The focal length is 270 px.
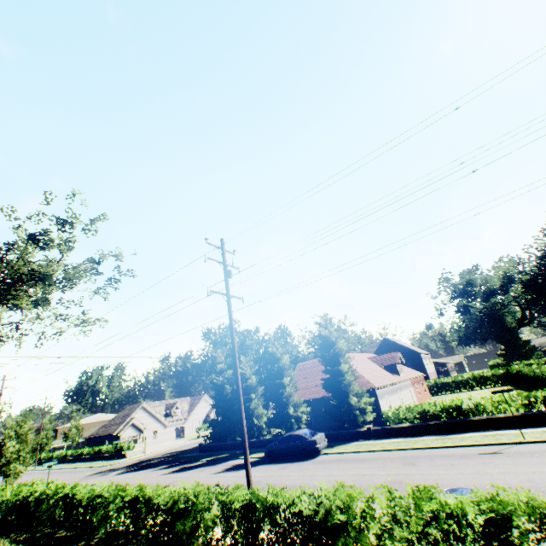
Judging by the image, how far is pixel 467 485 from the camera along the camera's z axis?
10266 mm

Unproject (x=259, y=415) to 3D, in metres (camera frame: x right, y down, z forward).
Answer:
(-1.39, 14.98, 28.62)

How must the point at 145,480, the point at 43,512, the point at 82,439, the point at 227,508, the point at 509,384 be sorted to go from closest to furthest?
the point at 227,508
the point at 43,512
the point at 145,480
the point at 509,384
the point at 82,439

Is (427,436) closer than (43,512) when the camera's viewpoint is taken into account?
No

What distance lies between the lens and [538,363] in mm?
49000

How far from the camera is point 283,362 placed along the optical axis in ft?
91.5

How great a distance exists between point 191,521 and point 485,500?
9.21 metres

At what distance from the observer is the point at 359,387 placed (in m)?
26.2

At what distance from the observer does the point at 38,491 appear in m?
15.8

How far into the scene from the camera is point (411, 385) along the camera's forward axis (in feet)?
120

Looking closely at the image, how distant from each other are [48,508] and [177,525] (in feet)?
38.0

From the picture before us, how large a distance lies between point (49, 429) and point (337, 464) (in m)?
80.5

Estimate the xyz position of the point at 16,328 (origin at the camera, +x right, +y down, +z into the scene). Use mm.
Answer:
(-21569, 4630, 22969)

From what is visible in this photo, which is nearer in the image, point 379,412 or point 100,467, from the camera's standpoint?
point 379,412

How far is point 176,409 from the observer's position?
57750mm

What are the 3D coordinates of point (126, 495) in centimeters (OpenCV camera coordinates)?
(-596, 906, 1112)

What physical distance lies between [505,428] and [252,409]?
21336 millimetres

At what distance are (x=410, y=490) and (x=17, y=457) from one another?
93.6 ft

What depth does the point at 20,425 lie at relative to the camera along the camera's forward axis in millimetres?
21969

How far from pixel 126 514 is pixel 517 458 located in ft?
55.4

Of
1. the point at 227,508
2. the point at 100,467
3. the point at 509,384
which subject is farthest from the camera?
the point at 509,384

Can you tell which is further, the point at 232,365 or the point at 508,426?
the point at 232,365

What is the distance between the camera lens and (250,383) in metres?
30.1
